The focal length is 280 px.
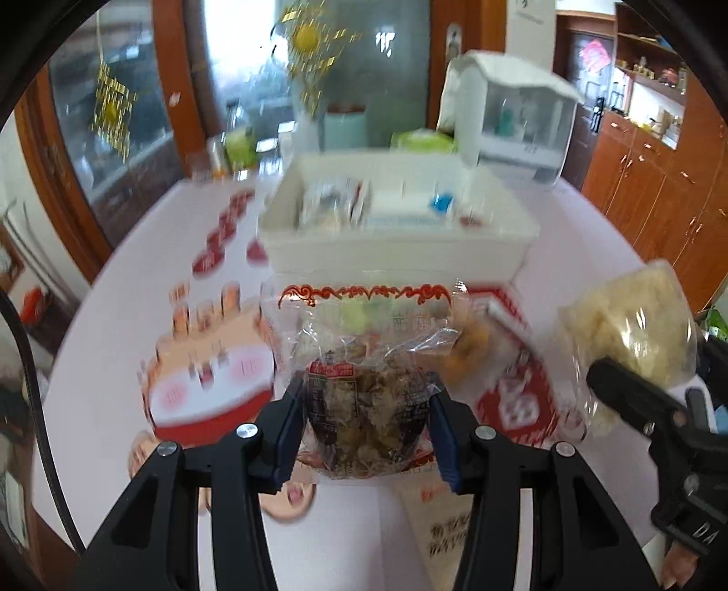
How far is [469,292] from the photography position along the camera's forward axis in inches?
12.65

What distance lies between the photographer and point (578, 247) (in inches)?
15.44

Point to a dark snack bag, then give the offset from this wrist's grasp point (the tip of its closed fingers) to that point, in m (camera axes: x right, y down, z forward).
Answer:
(364,409), offset (0.001, -0.001, -0.041)

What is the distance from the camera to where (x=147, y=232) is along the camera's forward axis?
460 millimetres

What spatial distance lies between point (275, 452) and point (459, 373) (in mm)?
184

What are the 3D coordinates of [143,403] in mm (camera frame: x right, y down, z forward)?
(-246, 108, 229)

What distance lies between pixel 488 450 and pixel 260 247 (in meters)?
0.398

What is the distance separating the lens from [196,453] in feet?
0.218

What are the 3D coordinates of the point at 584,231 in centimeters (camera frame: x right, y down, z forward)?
(46.1, -16.0, 42.9)

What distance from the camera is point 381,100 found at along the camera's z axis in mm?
564

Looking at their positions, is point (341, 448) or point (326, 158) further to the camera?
point (326, 158)

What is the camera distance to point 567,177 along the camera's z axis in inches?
85.36

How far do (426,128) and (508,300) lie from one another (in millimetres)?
564

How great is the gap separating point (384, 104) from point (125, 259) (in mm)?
698

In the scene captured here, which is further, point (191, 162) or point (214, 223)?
point (191, 162)

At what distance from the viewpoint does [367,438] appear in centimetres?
8.8

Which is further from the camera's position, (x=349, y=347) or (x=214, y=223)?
(x=214, y=223)

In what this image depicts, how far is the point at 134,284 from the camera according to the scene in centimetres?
35.6
